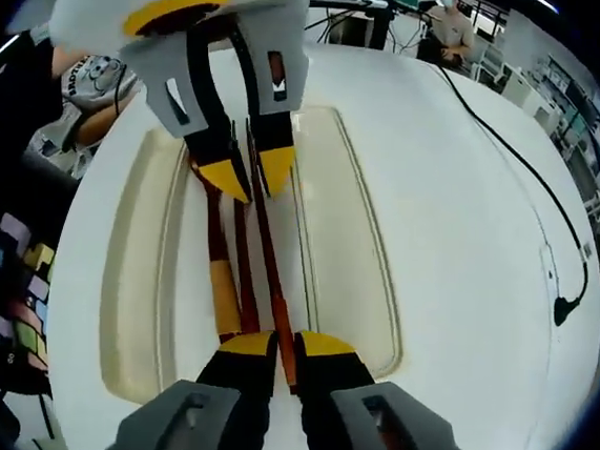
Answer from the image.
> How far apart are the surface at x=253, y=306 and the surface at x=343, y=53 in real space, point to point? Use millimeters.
424
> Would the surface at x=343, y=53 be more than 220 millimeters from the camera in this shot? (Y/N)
Y
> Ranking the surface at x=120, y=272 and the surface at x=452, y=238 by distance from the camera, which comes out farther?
surface at x=452, y=238
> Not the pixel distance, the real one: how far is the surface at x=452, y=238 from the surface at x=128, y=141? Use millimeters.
360
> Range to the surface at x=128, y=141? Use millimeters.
201
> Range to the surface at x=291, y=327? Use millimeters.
122
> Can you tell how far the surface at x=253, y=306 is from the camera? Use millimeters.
124
